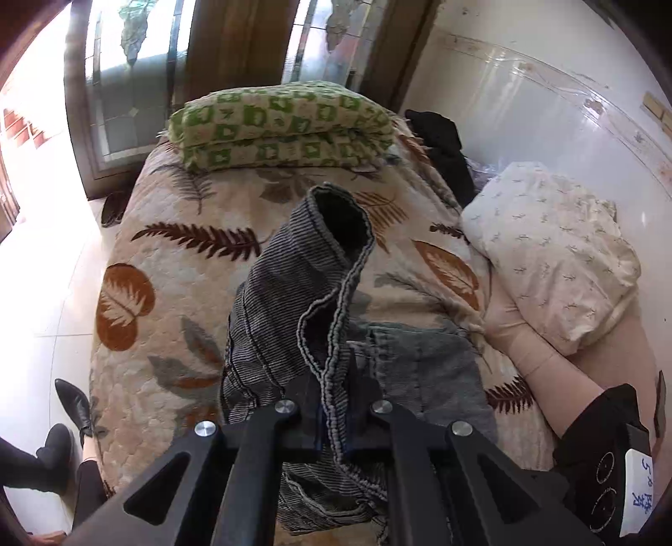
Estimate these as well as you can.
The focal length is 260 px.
Between the bed near [167, 261] and the surface at [512, 266], which is nearer the lens?
The bed near [167, 261]
which one closer to camera, the surface at [295, 423] or the surface at [160, 433]?
The surface at [295, 423]
I want the depth gap: how far behind the surface at [195, 397] is the surface at [479, 190]?
30.5 centimetres
am i right that the surface at [450, 153] is further from camera than the surface at [428, 383]
Yes or no?
Yes
